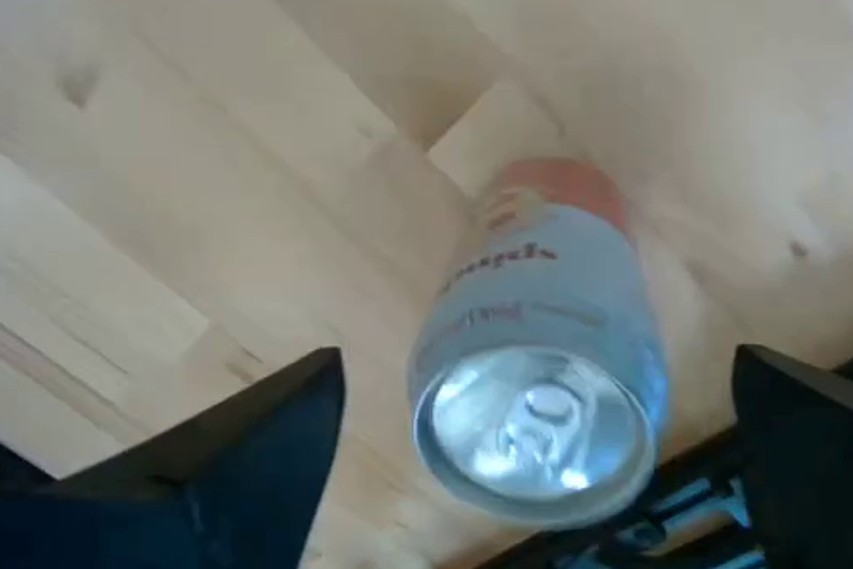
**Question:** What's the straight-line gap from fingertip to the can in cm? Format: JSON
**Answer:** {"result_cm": 1.2}

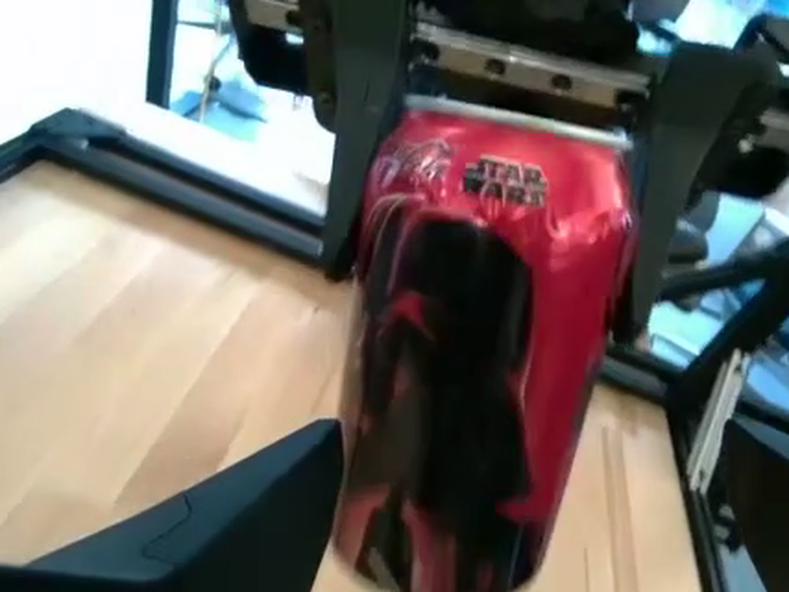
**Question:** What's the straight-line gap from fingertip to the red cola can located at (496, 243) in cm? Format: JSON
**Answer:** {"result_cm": 3.7}

